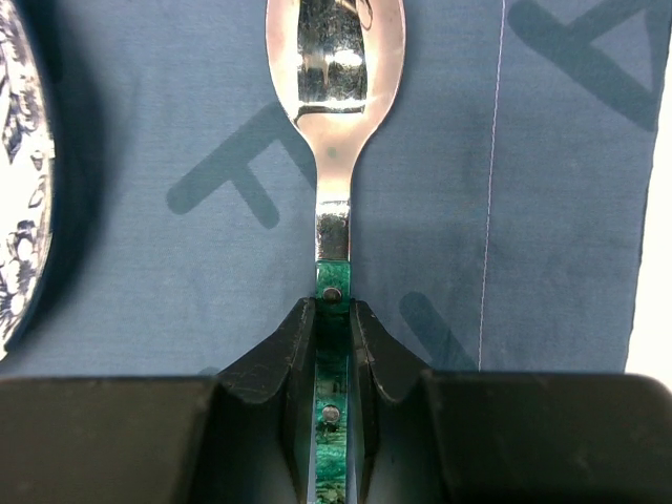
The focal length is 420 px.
The gap from the gripper tips to the blue-flowered white plate at (26, 146) is around 123 mm.
Moving straight along its axis, the tool tip reaches the level of the spoon at (334, 49) after 45 mm.
